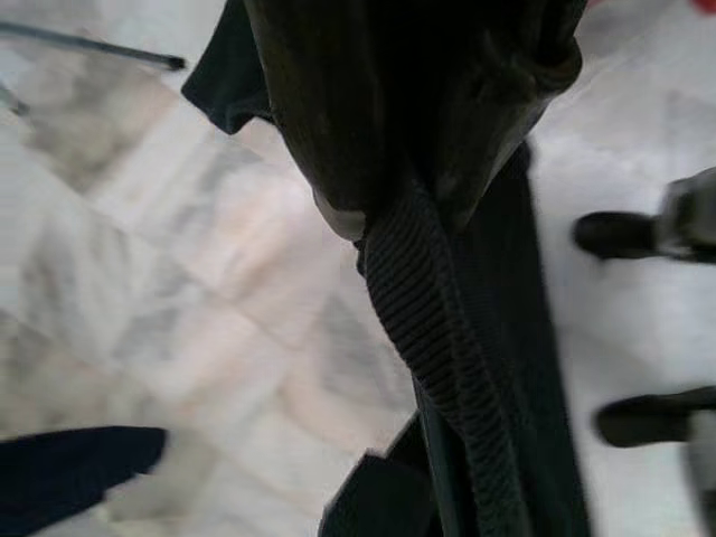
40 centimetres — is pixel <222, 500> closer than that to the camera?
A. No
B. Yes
A
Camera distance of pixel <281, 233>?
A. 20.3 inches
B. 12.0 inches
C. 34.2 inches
C
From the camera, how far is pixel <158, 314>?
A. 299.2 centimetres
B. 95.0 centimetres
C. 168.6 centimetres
B
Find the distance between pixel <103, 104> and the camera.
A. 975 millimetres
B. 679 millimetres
A
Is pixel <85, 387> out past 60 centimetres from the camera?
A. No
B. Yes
B
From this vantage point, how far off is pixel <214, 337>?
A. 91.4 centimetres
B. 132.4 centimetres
A
